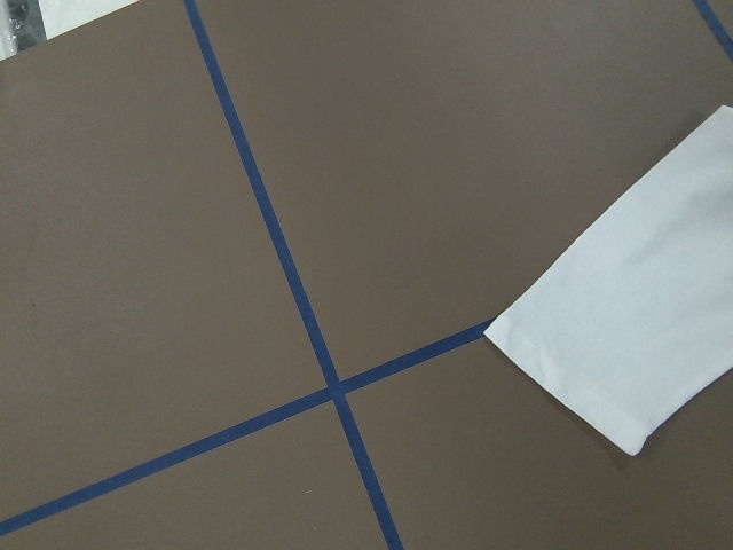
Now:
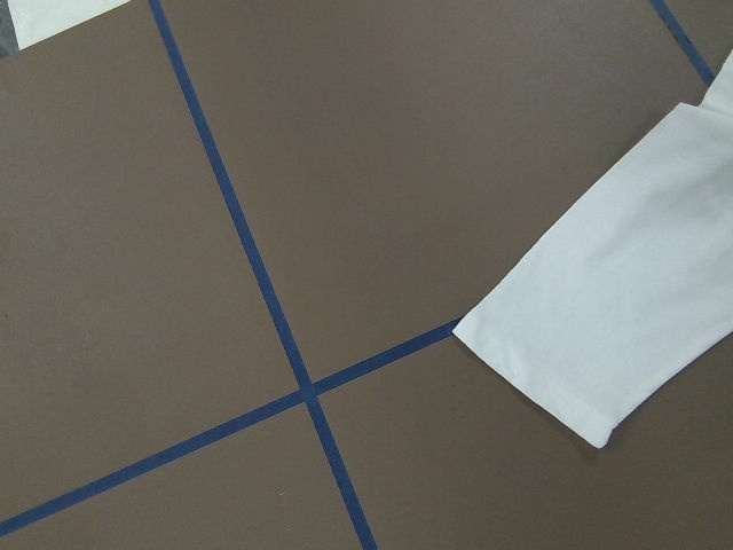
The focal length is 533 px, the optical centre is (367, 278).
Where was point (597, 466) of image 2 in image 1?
[630, 474]
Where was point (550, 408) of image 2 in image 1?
[582, 413]
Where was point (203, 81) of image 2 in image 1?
[234, 74]
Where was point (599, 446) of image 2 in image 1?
[633, 453]
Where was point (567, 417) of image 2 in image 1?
[600, 423]
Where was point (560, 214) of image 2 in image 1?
[596, 216]
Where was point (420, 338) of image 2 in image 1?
[451, 339]
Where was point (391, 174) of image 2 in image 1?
[423, 172]
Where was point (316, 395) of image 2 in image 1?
[344, 394]
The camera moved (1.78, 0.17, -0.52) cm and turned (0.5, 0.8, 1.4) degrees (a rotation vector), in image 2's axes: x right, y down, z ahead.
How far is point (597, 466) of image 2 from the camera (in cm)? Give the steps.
In image 1: (630, 474)
Lens distortion: small
With the camera's turn undone = (630, 474) rotated by (-0.5, -0.8, -1.4) degrees = (626, 472)
Parallax in x = 626 - 597 = 29 px
Pixels from centre = 626 - 367 = 259 px
Depth = (focal length × move right - pixels from centre × move ahead) / parallax = (533 × 1.78 - 259 × (-0.52)) / 29 = (948.74 - (-134.68)) / 29 = 1083.42 / 29 = 37.4 cm
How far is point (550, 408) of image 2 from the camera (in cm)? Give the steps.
In image 1: (582, 413)
Lens distortion: small
With the camera's turn undone = (582, 413) rotated by (-0.5, -0.8, -1.4) degrees = (577, 412)
Parallax in x = 577 - 550 = 27 px
Pixels from centre = 577 - 367 = 210 px
Depth = (focal length × move right - pixels from centre × move ahead) / parallax = (533 × 1.78 - 210 × (-0.52)) / 27 = (948.74 - (-109.2)) / 27 = 1057.94 / 27 = 39.2 cm
